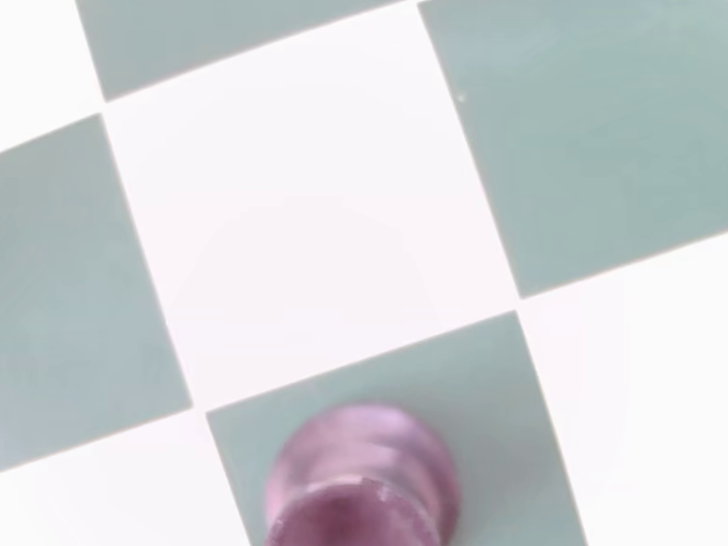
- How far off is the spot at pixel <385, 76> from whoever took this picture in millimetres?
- 129 mm.
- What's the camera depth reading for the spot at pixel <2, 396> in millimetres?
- 129 mm.
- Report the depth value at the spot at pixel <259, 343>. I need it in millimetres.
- 129 mm.
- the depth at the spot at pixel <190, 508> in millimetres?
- 128 mm.
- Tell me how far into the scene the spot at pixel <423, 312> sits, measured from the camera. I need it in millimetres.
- 128 mm.
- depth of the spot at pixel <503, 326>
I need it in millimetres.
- 128 mm.
